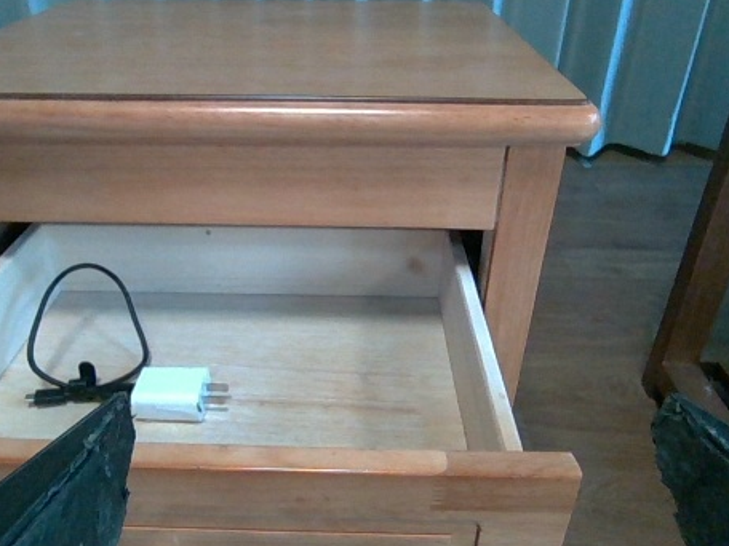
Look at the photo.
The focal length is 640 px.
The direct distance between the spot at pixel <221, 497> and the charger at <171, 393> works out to 15.6 cm.
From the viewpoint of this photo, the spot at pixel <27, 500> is 7.1 cm away.
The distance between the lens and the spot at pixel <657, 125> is 147.3 cm.
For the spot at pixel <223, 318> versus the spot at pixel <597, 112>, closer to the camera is the spot at pixel <597, 112>.
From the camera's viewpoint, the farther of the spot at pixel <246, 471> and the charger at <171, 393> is the charger at <171, 393>.
